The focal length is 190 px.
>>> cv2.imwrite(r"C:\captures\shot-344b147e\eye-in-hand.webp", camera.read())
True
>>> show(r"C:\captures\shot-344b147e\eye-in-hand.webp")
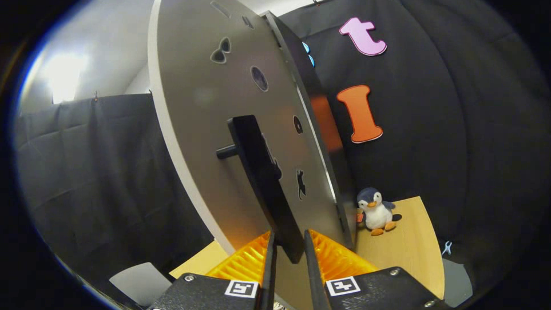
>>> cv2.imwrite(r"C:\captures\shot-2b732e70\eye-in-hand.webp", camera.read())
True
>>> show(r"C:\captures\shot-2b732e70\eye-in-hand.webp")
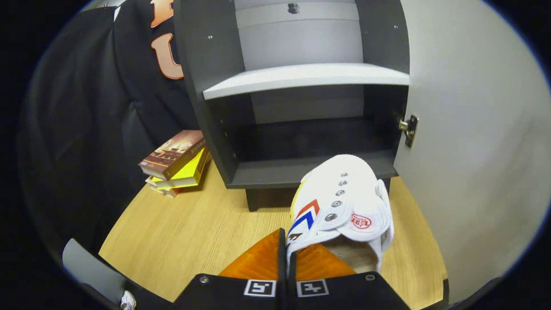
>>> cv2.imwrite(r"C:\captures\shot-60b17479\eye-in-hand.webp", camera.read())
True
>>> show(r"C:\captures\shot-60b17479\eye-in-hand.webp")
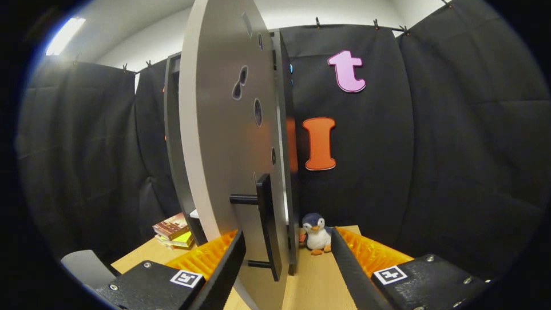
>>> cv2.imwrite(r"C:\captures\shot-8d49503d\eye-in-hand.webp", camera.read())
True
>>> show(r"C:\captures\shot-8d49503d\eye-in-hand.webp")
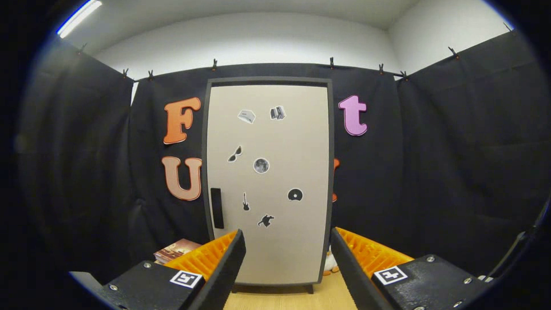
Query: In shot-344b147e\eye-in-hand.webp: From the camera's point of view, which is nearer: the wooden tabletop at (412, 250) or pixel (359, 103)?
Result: The wooden tabletop at (412, 250)
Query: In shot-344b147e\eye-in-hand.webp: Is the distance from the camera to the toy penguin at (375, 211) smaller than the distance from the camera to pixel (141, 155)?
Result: Yes
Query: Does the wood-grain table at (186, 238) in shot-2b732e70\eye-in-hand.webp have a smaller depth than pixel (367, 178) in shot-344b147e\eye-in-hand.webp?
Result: Yes
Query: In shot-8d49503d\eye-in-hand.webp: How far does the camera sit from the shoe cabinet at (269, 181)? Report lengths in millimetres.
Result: 435 mm
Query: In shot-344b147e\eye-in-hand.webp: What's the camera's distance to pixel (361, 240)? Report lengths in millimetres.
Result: 519 mm
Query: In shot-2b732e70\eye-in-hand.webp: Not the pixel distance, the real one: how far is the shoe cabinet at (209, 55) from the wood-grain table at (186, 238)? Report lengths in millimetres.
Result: 411 mm
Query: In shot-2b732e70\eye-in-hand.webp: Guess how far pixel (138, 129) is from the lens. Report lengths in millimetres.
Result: 693 mm
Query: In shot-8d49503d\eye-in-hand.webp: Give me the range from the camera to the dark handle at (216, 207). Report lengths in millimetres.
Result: 423 mm
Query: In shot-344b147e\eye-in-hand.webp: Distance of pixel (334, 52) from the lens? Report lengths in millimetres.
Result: 661 mm
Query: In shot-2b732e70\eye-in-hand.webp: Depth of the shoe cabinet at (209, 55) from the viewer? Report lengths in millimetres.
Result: 253 mm
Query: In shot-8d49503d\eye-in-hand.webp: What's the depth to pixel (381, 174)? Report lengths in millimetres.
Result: 982 mm
